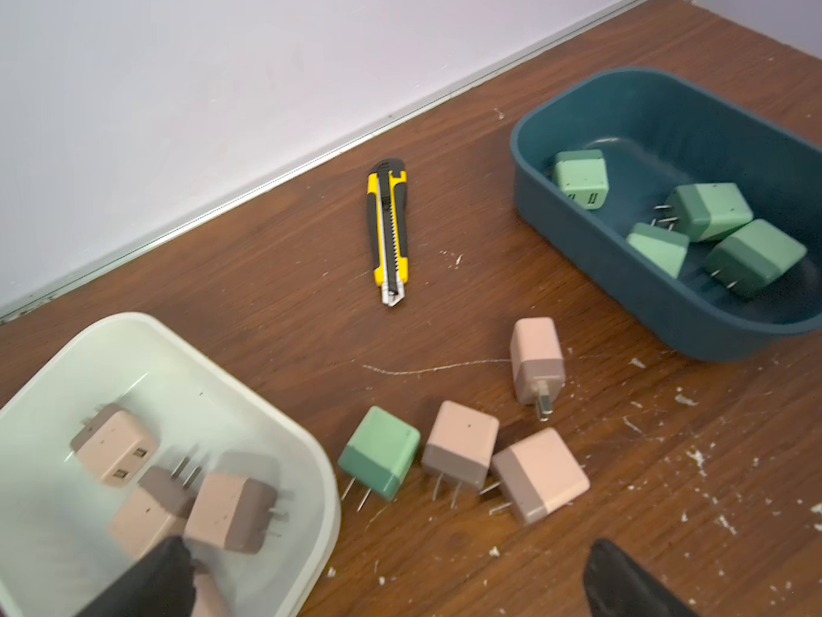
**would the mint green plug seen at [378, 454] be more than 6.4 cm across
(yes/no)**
no

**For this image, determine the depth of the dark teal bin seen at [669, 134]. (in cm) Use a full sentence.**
In camera coordinates, the dark teal bin seen at [669, 134] has a depth of 36.1 cm.

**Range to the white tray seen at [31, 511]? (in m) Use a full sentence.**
The white tray seen at [31, 511] appears at a camera distance of 0.293 m.

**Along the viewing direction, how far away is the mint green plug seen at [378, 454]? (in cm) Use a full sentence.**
The estimated depth of the mint green plug seen at [378, 454] from the camera is 26.6 cm.

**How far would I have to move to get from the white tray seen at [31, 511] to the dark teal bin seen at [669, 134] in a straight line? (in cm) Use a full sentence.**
A string stretched from the white tray seen at [31, 511] to the dark teal bin seen at [669, 134] would measure 59.2 cm.

